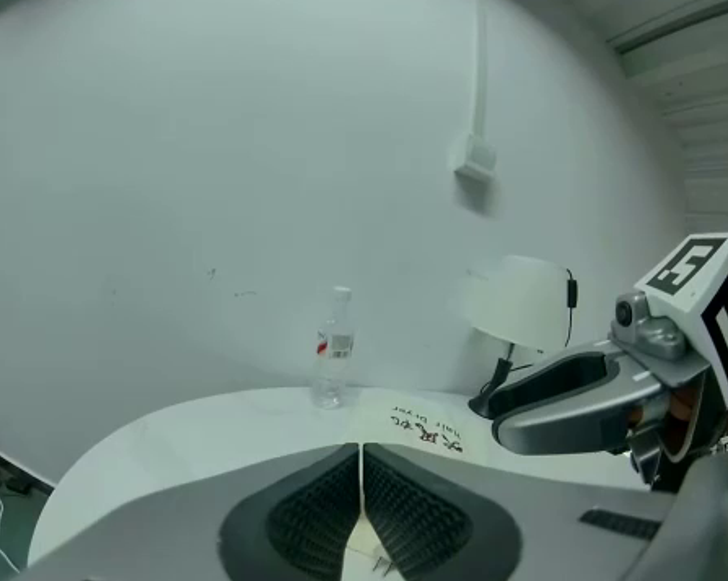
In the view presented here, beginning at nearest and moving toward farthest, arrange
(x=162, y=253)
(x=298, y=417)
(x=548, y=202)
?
(x=298, y=417), (x=162, y=253), (x=548, y=202)

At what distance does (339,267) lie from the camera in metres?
0.520

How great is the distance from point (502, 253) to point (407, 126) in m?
0.386

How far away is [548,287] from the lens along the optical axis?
16.65 inches

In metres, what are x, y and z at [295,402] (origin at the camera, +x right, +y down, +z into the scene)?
(-0.132, 0.213, 0.428)

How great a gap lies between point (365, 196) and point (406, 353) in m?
0.370

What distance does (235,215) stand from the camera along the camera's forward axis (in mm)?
466

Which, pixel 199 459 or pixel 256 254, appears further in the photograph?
pixel 256 254

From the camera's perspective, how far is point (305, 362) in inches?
20.34

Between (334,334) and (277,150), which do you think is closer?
(334,334)

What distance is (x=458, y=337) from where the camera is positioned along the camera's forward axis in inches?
23.34

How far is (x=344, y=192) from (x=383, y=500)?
20.55 inches

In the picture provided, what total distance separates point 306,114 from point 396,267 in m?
0.386

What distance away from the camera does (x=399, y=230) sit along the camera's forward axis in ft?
1.770

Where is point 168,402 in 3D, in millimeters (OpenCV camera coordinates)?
(-469, 254, 453)

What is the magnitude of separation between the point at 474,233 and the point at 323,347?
1.477 feet

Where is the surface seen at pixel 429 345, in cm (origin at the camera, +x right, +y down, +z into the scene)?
(16.0, 13.3, 57.8)

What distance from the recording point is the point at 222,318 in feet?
1.555

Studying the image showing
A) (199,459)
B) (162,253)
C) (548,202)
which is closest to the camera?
(199,459)

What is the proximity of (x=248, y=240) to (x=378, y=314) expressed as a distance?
12.59 inches

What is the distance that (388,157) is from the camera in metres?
0.519

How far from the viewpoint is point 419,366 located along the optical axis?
0.578 m
